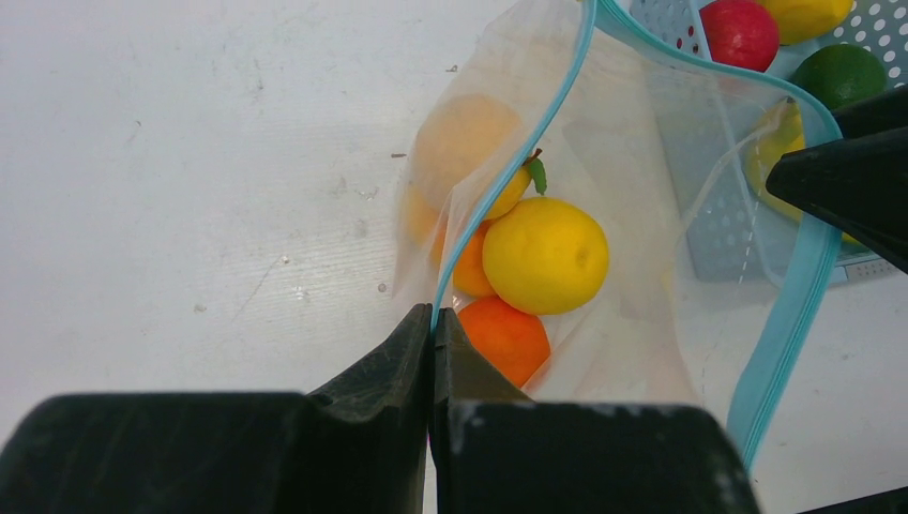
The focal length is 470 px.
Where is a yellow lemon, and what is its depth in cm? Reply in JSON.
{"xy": [546, 245], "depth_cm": 26.4}
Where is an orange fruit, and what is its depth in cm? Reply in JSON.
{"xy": [505, 332], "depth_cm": 30.2}
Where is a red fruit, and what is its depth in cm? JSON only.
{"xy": [739, 24], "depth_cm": 36.2}
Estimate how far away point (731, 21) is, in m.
0.362
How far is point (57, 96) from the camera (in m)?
0.353
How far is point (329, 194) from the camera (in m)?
0.371
